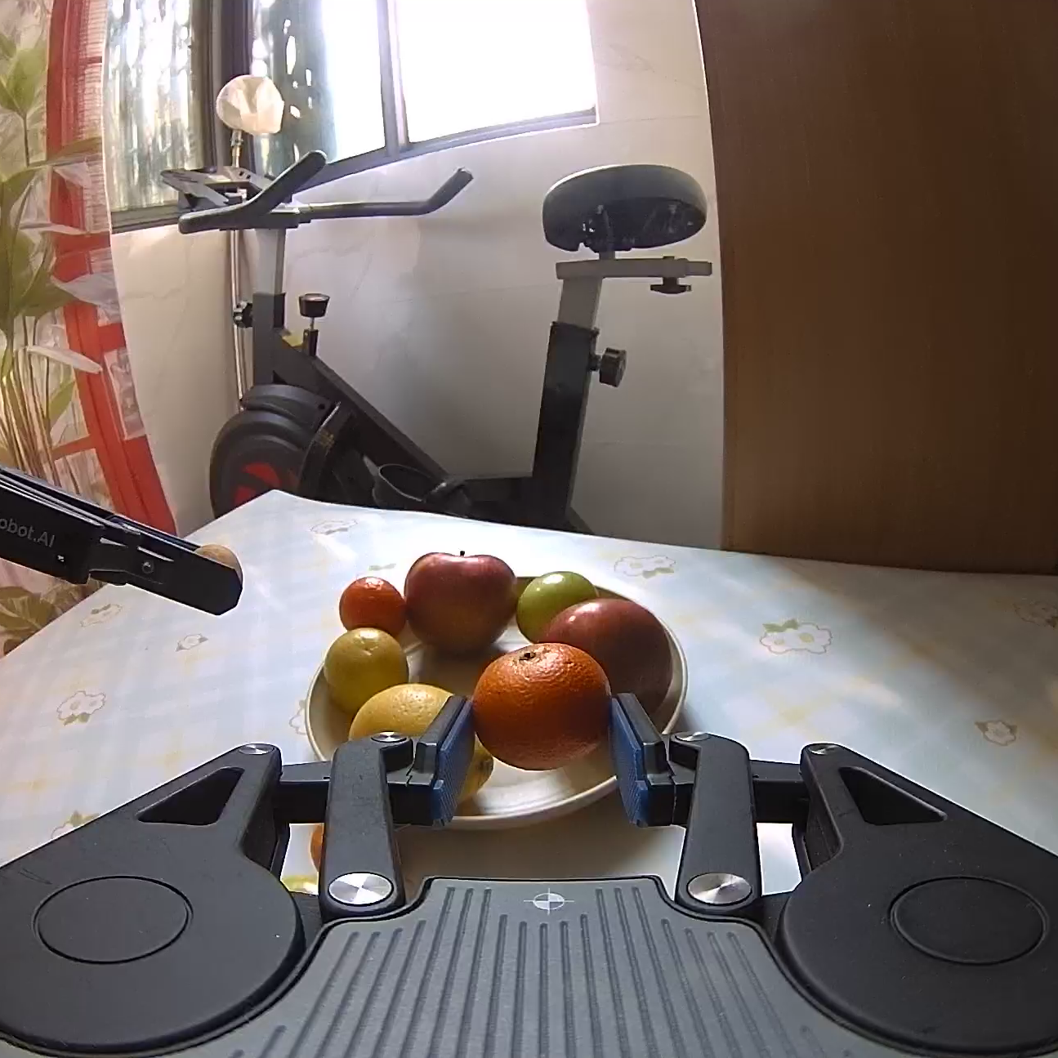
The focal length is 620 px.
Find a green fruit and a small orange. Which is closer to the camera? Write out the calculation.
Green fruit: pixel (544, 587), depth ≈ 34.3 cm
Small orange: pixel (544, 698), depth ≈ 13.5 cm
Depths: 13.5 < 34.3
Answer: small orange
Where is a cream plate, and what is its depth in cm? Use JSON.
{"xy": [503, 790], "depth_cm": 26.6}
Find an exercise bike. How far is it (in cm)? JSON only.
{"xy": [304, 432], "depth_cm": 101.2}
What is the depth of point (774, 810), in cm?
8.7
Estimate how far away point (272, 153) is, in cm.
123.6
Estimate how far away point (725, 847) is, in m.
0.067
